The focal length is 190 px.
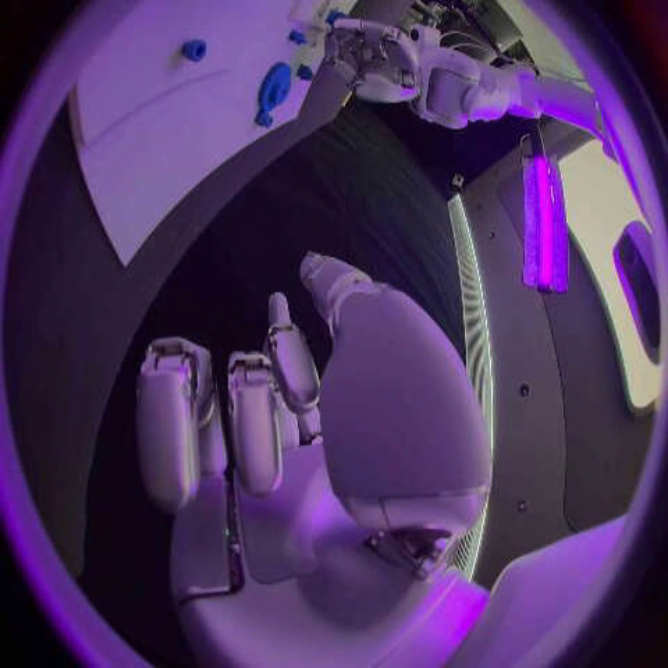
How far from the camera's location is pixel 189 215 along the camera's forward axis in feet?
0.633

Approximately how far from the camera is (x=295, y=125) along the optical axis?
33.3 centimetres

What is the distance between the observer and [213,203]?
23.7 centimetres

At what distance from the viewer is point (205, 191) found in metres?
0.196

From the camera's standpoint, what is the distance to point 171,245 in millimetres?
188

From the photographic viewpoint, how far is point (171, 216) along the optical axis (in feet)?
0.515

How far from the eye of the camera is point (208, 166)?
0.167 metres

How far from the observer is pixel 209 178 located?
186 mm
